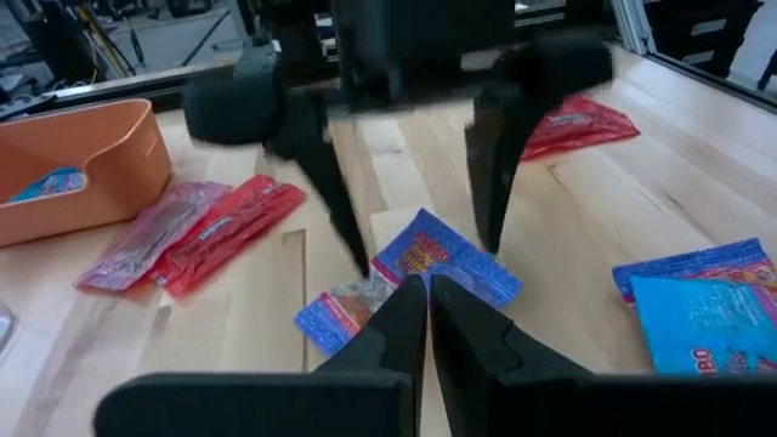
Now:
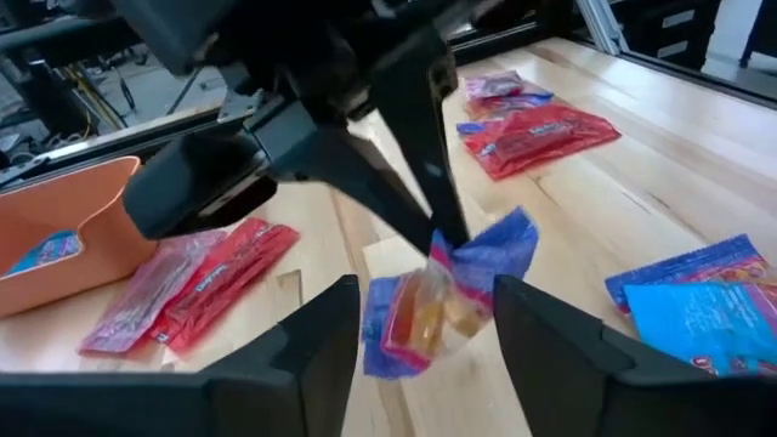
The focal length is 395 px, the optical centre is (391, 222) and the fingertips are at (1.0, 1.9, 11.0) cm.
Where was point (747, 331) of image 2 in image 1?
[751, 329]
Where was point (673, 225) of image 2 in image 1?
[684, 224]
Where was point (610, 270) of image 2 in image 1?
[618, 260]
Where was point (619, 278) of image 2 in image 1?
[627, 269]
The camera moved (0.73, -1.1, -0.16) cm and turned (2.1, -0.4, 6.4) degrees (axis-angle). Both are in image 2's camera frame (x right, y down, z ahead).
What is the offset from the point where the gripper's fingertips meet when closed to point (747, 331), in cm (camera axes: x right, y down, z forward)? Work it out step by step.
Match in image 1: (751, 329)
Lens distortion: small
Corrected for the turn = (751, 329) rotated by (-2.1, 0.4, -6.4) degrees = (770, 304)
Parallax in y = 304 - 331 = -27 px
Pixels from centre = 304 - 222 = 82 px
Depth = (focal length * move down - pixels from centre * move ahead) / parallax = (395 * (-1.1) - 82 * (-0.16)) / (-27) = (-434.5 - (-13.12)) / (-27) = -421.38 / (-27) = 15.6 cm
Right of the camera ~ 14.2 cm
Down from the camera ~ 4.4 cm
Offset = (right, down, depth) - fingertips = (14.2, 4.4, 15.6) - (1.0, 1.9, 11.0) = (13.2, 2.5, 4.6) cm
Between the fingers? no
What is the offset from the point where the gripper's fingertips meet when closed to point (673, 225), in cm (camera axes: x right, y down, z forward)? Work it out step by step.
Match in image 1: (684, 224)
Lens distortion: small
Corrected for the turn = (684, 224) rotated by (-2.1, 0.4, -6.4) degrees = (687, 206)
Parallax in y = 206 - 225 = -19 px
Pixels from centre = 206 - 222 = -16 px
Depth = (focal length * move down - pixels from centre * move ahead) / parallax = (395 * (-1.1) - (-16) * (-0.16)) / (-19) = (-434.5 - 2.56) / (-19) = -437.06 / (-19) = 23.0 cm
Right of the camera ~ 16.6 cm
Down from the camera ~ 0.2 cm
Offset = (right, down, depth) - fingertips = (16.6, 0.2, 23.0) - (1.0, 1.9, 11.0) = (15.6, -1.7, 12.0) cm
Between the fingers? no
